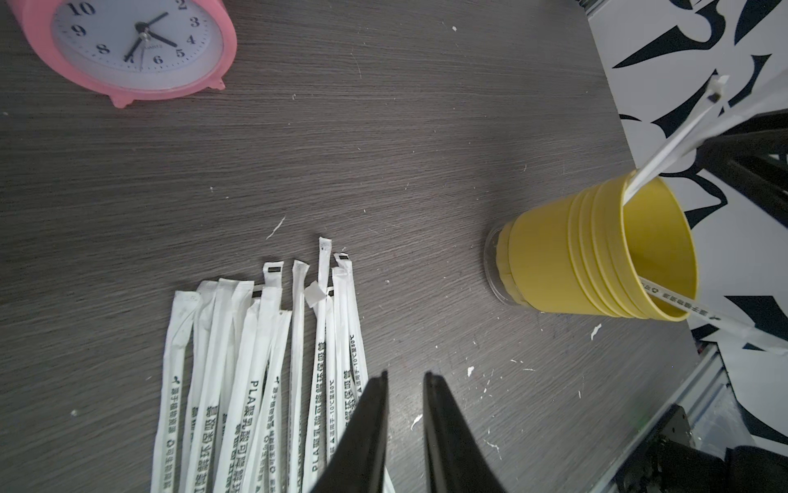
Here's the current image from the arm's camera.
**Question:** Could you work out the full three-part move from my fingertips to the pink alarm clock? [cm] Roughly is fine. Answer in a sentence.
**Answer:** My fingers reach the pink alarm clock once I move 17 centimetres left, 11 centimetres up and 14 centimetres forward.

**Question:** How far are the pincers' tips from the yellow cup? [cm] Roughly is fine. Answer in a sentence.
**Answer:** The separation between the fingertips and the yellow cup measures 20 centimetres.

